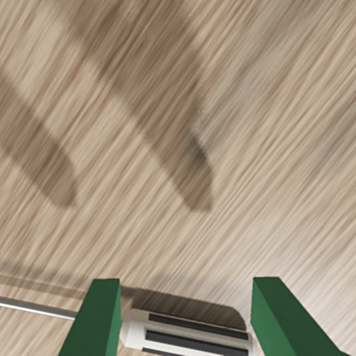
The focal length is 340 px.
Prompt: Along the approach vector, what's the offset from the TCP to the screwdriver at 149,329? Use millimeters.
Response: 22 millimeters

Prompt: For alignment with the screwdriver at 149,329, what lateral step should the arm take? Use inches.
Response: left by 0.5 inches

